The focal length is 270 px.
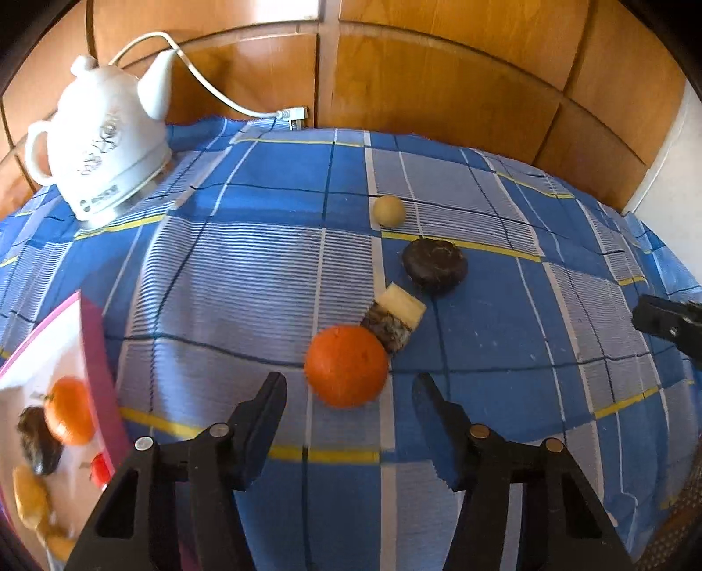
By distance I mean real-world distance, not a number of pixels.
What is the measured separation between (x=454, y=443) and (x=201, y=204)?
242mm

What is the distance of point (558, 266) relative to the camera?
0.701 ft

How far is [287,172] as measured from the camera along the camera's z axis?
235 mm

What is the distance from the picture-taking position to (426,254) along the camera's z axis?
0.555 feet

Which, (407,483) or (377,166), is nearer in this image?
(407,483)

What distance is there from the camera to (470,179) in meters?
0.271

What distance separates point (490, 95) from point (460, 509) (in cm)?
47.7

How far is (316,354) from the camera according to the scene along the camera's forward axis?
0.115 m

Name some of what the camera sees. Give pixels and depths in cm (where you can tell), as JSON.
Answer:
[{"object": "small tan ball-shaped fruit", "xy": [388, 211], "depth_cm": 19.6}, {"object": "pink-walled box", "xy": [99, 374]}, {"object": "dark round fruit", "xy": [435, 265], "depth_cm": 16.5}, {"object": "blue checked cloth", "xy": [263, 272], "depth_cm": 16.9}, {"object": "white electric kettle", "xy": [101, 149]}, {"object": "orange", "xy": [346, 366], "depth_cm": 11.1}]

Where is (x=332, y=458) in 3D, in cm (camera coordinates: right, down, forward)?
(-0.8, 7.4, 11.6)

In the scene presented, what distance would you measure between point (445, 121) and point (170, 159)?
0.387 metres

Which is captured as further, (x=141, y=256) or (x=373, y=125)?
(x=373, y=125)

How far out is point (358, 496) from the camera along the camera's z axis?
4.21 inches

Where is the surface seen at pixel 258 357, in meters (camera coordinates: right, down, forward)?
(-0.049, 0.028, 0.139)

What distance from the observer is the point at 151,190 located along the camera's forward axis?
0.216m

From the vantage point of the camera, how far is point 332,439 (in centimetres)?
12.2

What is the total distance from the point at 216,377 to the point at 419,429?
10.7cm
